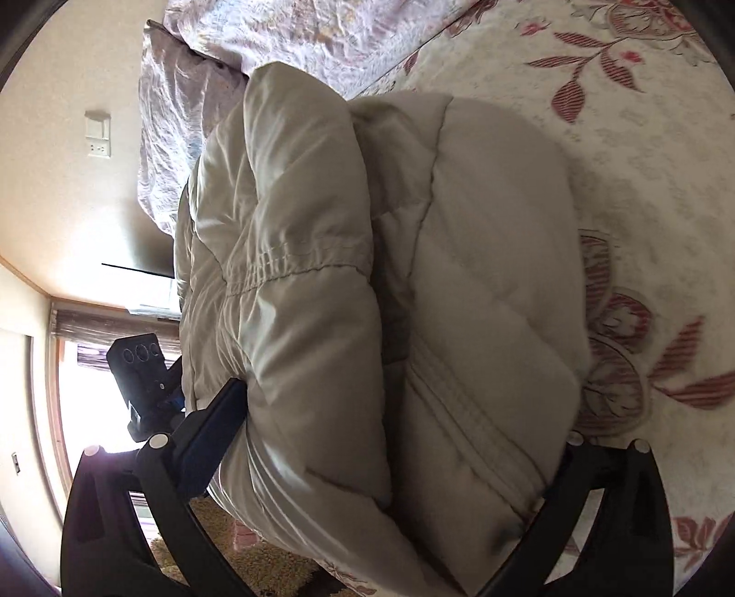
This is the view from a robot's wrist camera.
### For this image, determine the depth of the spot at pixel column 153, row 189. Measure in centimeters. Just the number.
48.6

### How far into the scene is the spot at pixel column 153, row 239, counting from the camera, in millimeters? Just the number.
939

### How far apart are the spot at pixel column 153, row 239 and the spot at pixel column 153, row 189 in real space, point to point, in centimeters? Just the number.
61.5

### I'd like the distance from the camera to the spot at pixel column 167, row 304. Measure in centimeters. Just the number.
304.5

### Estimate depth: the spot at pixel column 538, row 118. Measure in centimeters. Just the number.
10.1

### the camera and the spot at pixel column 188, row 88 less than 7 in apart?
No

